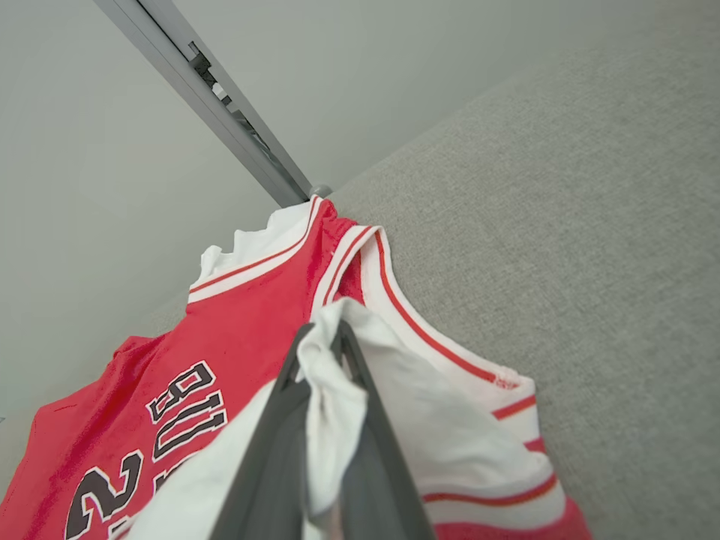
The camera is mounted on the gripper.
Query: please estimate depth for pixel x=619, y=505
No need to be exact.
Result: 12 cm.
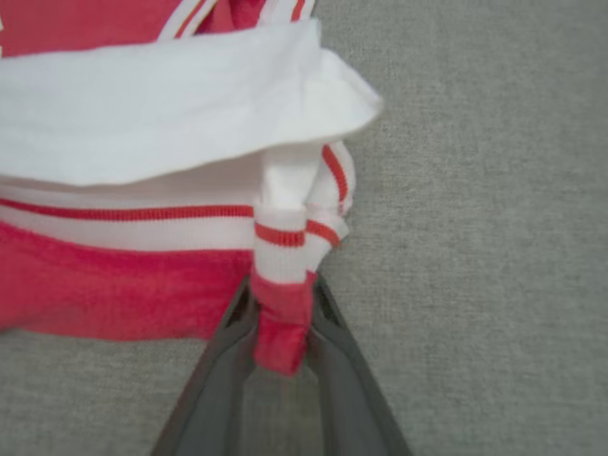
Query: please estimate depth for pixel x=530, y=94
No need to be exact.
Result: 13 cm.
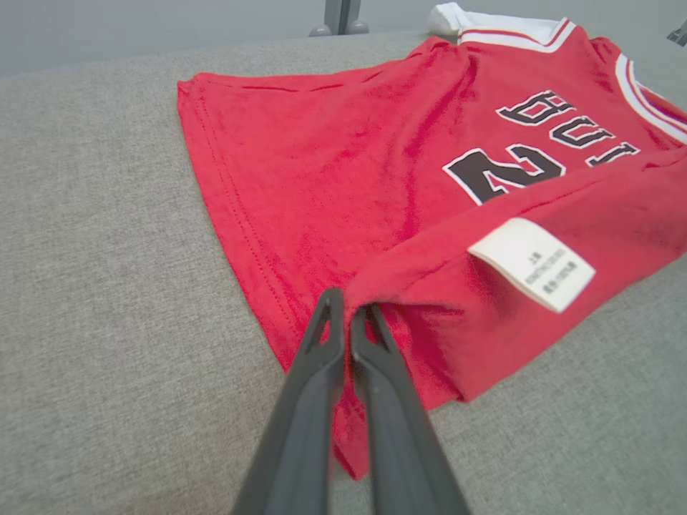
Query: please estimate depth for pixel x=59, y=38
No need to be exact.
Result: 44 cm.
